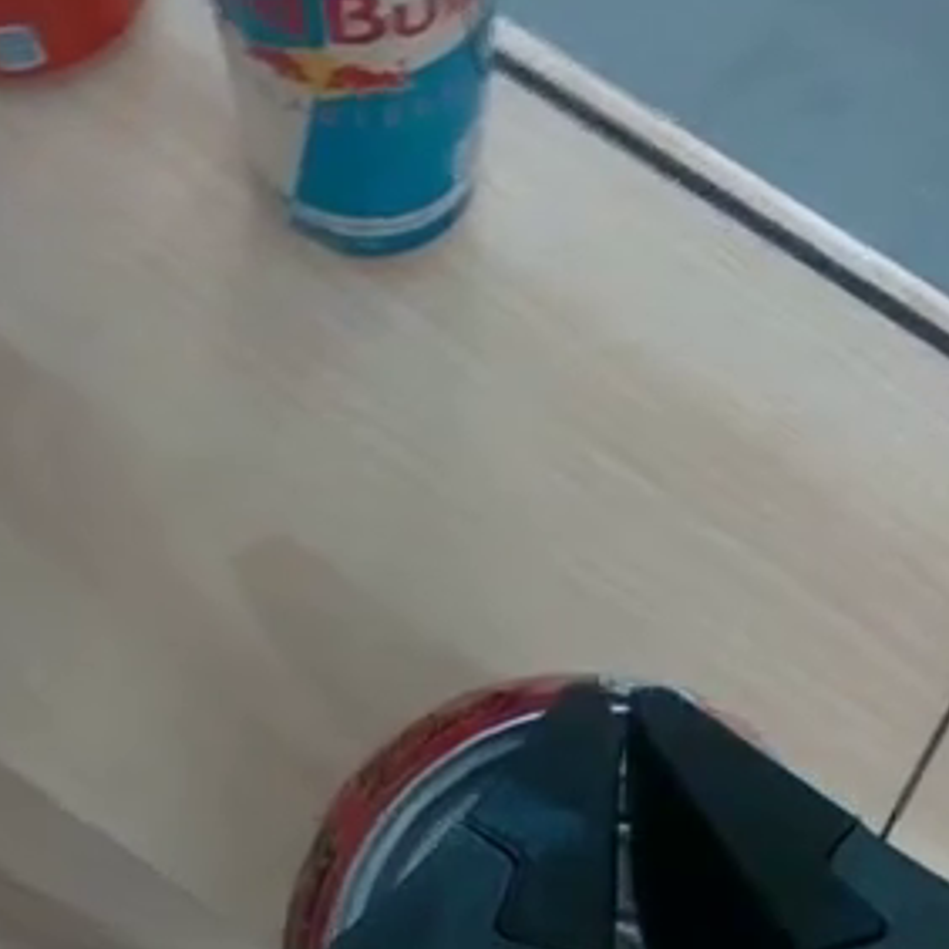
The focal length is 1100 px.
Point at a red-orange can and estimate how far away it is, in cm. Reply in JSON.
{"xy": [1, 15], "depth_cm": 23.1}
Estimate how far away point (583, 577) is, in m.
0.24
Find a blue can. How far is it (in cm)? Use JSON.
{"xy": [355, 31], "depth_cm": 17.9}
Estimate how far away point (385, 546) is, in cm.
23.7
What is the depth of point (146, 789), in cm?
22.2
